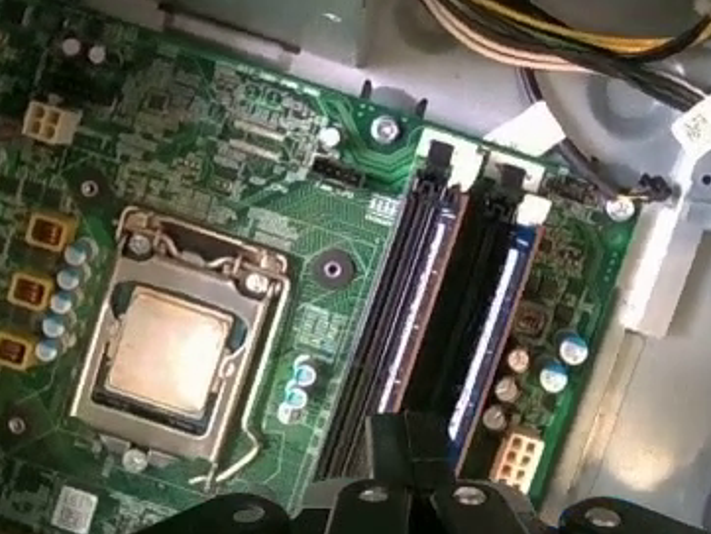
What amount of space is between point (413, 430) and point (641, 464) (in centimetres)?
13.9

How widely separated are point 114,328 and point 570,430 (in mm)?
143

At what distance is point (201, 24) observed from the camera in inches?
8.79

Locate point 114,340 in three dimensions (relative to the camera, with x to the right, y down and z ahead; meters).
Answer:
(-0.070, 0.021, 0.227)

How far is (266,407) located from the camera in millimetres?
235

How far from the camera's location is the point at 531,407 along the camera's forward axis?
23.3cm

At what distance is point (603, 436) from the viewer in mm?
254

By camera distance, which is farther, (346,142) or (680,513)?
(680,513)

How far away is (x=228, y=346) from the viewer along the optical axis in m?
0.227

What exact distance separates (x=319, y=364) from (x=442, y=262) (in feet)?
0.174

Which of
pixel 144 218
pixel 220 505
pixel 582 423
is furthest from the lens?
pixel 582 423

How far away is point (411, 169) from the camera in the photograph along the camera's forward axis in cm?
22.2

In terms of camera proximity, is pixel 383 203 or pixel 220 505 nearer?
pixel 220 505

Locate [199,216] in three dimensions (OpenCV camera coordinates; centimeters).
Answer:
(-4.6, -1.5, 22.7)

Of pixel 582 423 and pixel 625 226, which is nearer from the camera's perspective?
pixel 625 226

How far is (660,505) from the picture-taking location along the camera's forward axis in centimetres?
25.9

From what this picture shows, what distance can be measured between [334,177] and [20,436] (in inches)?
4.84

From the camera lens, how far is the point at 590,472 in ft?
0.839

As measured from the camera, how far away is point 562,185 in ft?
0.741

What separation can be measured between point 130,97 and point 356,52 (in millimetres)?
72

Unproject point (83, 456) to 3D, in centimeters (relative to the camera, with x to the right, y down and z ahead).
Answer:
(-8.2, 5.7, 23.7)

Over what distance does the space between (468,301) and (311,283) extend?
1.88 inches

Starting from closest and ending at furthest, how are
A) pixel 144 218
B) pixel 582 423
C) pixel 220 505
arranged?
pixel 220 505
pixel 144 218
pixel 582 423
